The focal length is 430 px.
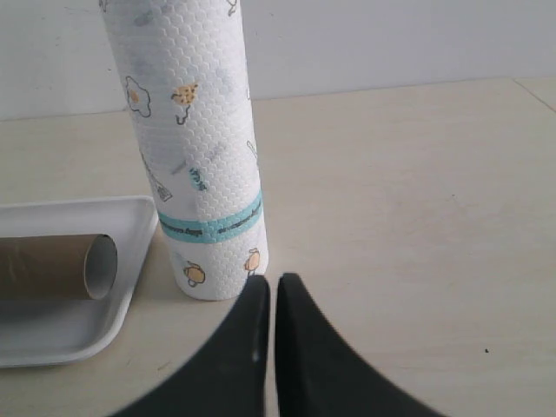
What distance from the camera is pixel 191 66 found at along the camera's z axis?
0.798 ft

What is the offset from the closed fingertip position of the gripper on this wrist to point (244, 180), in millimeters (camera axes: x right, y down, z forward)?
(-22, -39, 181)

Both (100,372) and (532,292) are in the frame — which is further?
(532,292)

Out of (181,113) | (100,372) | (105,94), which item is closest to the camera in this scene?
(181,113)

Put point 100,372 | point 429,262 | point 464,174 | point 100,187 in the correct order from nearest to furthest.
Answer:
point 100,372 < point 429,262 < point 464,174 < point 100,187

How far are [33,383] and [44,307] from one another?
7.0 cm

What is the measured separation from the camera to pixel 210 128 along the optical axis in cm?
26.7

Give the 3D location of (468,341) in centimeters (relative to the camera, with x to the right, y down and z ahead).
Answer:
(13.3, 10.5, 30.0)

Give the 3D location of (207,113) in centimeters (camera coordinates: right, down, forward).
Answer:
(-4.2, -4.7, 26.1)

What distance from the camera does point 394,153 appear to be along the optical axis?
51.4 cm

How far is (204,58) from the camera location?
0.803 ft

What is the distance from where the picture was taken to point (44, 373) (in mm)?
307

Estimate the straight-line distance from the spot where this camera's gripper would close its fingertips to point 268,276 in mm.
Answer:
249

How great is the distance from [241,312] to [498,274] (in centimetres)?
31.7

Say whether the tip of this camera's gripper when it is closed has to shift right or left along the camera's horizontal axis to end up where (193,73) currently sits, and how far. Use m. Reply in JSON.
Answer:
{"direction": "left", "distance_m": 0.047}

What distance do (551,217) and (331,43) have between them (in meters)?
0.377

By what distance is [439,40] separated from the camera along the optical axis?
2.073 ft

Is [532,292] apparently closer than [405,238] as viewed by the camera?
Yes

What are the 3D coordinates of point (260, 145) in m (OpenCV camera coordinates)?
(-0.022, -0.059, 0.557)

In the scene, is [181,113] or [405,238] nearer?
[181,113]

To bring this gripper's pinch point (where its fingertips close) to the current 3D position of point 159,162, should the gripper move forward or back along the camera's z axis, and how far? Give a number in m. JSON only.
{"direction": "forward", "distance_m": 0.159}

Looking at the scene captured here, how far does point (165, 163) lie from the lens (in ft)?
0.912

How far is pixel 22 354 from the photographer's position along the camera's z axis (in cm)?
32.0

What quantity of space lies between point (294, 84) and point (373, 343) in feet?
1.496

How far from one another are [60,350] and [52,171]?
0.291 metres

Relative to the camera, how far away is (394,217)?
1.364 ft

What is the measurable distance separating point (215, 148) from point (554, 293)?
276mm
